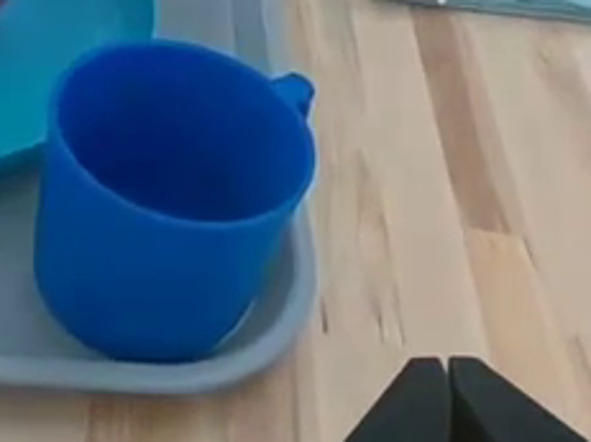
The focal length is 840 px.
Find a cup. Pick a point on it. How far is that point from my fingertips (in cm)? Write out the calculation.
Where the fingertips would meet: at (443, 387), depth ~ 10.9 cm
Cup: at (182, 141), depth ~ 31.8 cm
Ahead = object depth - fingertip depth = 31.8 - 10.9 = 20.9 cm
Right of the fingertips ~ -7.9 cm
Down from the fingertips ~ -5.8 cm
Straight-line distance = sqrt(ahead**2 + right**2 + down**2) = sqrt(20.9**2 + (-7.9)**2 + (-5.8)**2) = 23.1 cm
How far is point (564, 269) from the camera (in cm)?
44.7
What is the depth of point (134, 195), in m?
0.33
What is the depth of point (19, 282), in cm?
31.6
